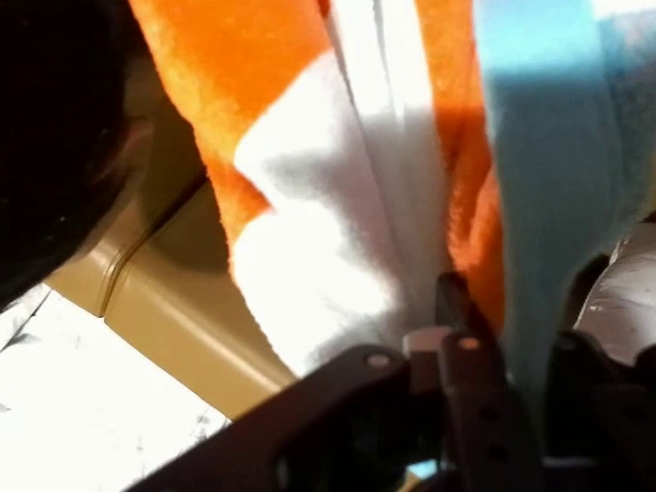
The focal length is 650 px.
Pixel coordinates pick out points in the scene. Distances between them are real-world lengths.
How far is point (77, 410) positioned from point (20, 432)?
19.9cm

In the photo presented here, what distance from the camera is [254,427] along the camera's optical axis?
0.102 meters

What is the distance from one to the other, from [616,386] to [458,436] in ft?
0.103

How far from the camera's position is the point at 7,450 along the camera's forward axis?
139.0cm

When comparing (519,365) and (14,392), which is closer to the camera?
(519,365)

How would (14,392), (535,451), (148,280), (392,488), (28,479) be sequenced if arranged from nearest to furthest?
(535,451), (392,488), (148,280), (14,392), (28,479)

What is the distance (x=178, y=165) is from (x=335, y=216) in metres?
0.719

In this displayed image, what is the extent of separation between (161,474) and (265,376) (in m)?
0.713

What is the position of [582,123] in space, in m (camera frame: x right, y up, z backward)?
(0.057, 0.028, -0.143)

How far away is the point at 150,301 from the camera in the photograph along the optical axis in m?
0.792

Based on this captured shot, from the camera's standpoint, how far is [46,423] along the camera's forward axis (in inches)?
50.02

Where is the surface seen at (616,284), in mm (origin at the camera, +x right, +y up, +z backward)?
(348, -47, -761)

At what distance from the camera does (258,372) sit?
2.597 ft

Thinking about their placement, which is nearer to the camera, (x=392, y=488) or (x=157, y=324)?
(x=392, y=488)

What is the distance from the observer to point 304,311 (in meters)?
0.165

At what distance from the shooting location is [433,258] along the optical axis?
0.544 feet

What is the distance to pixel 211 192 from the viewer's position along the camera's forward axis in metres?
0.849

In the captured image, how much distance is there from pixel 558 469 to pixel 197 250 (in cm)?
74.8

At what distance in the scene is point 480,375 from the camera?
113mm

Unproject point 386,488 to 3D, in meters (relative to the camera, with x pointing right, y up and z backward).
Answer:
(0.011, -0.047, -0.123)

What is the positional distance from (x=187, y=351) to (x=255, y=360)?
91 mm

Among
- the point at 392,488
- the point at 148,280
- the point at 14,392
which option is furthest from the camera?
the point at 14,392

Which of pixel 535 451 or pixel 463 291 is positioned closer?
pixel 535 451
